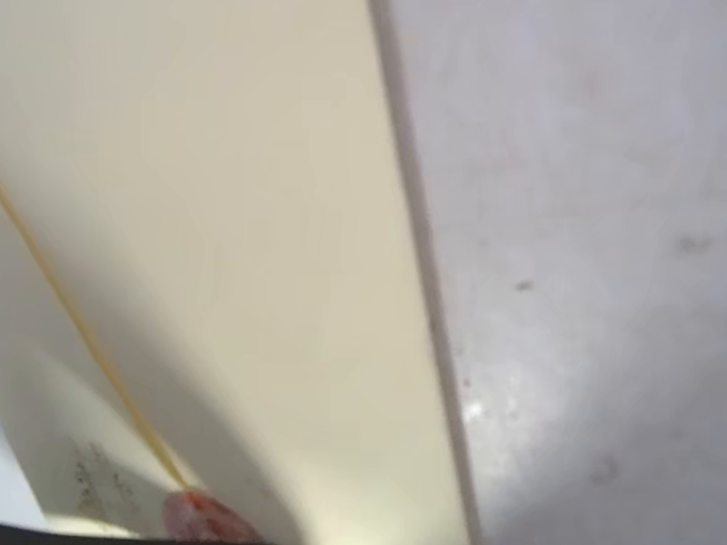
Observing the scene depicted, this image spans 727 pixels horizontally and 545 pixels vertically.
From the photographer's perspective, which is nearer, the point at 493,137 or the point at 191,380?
the point at 493,137

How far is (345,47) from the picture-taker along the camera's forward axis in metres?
0.06

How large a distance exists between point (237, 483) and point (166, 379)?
0.79 inches

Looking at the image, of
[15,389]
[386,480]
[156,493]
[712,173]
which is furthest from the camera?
[15,389]

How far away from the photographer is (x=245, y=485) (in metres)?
0.10

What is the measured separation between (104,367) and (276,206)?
0.185 feet

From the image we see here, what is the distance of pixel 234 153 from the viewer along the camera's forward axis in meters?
0.07

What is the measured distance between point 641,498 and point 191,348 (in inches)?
2.56

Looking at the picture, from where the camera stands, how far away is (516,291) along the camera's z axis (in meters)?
0.06

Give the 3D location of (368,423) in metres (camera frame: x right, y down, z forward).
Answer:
(0.001, 0.019, 0.079)

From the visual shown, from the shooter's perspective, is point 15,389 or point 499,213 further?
point 15,389

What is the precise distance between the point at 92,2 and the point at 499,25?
5.2 centimetres

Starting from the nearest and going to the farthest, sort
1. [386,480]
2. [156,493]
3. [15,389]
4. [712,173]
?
[712,173] → [386,480] → [156,493] → [15,389]

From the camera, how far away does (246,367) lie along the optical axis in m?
0.09

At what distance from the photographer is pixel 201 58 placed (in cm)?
7.2

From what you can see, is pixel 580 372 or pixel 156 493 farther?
pixel 156 493

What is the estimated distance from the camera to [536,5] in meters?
0.05

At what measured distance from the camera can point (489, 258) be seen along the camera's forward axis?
6.3 cm

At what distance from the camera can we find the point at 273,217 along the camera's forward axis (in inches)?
2.95

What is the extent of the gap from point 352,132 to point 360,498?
0.155 ft

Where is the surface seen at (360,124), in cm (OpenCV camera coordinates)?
(0.0, -1.4, 6.5)

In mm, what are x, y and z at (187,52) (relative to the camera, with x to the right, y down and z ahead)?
(-20, -23, 73)
